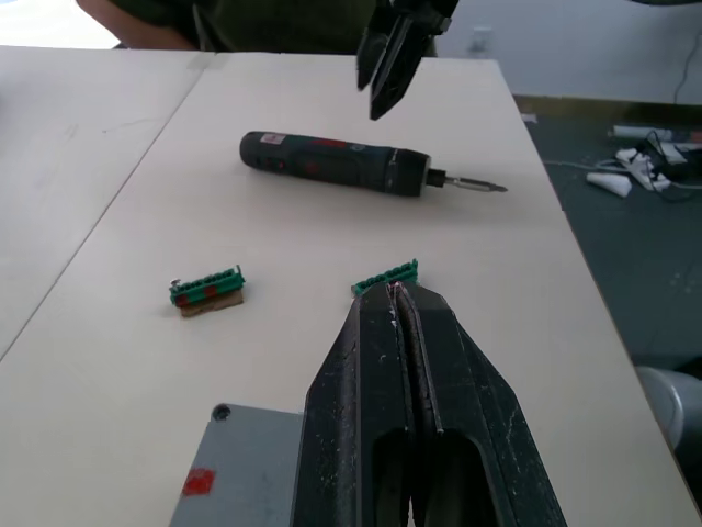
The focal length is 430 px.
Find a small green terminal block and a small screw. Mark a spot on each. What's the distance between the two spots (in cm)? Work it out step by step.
Small green terminal block: at (187, 293), depth: about 27.7 cm
Small screw: at (221, 412), depth: about 17.5 cm
Gap in the image plane: about 6.7 cm
Depth gap = 27.7 - 17.5 = 10.2 cm
Straight-line distance = sqrt(gap in the image plane^2 + depth gap^2) = sqrt(6.7^2 + 10.2^2) = 12.2 cm
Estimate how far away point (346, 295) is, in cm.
29.6
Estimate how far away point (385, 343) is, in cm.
6.9
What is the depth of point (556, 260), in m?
0.328
